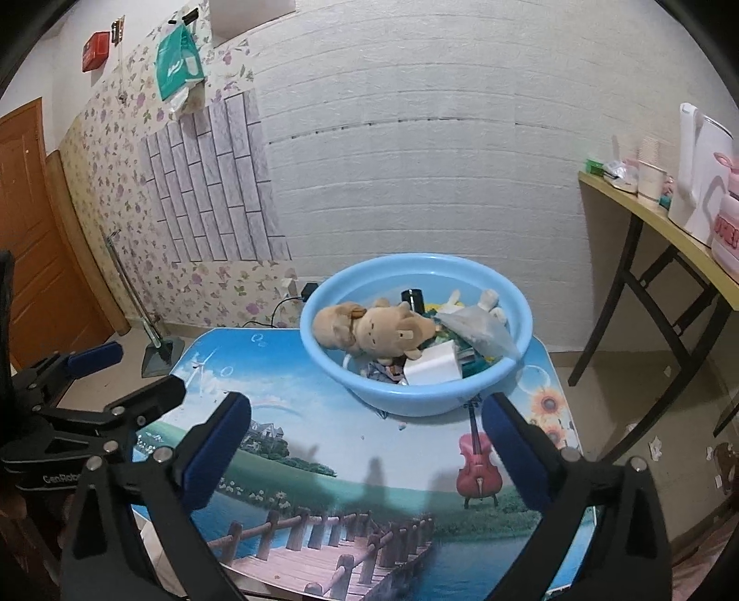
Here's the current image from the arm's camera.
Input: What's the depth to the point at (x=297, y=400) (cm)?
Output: approximately 33.0 cm
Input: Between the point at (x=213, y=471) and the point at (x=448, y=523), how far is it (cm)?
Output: approximately 21.8 cm
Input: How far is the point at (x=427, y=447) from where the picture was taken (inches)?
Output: approximately 10.3 in
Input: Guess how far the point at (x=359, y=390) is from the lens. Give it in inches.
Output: approximately 8.8 in
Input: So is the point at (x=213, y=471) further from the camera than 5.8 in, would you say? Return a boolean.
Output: false
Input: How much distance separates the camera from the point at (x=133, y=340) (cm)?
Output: approximately 143.3 cm
